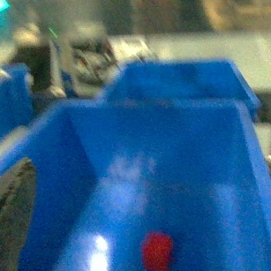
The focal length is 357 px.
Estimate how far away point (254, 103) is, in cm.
66.9
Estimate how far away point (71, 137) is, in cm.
68.5
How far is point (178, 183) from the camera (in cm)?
69.3
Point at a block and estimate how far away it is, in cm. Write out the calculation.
Pixel: (157, 253)
Endpoints: (142, 251), (171, 254)
Size in pixels = √((171 - 142)² + (254 - 251)²) = 29 px
Real size ≈ 4.1 cm
Depth = focal length · real size / size in pixels = 357 · 4.1 / 29 = 50.5 cm
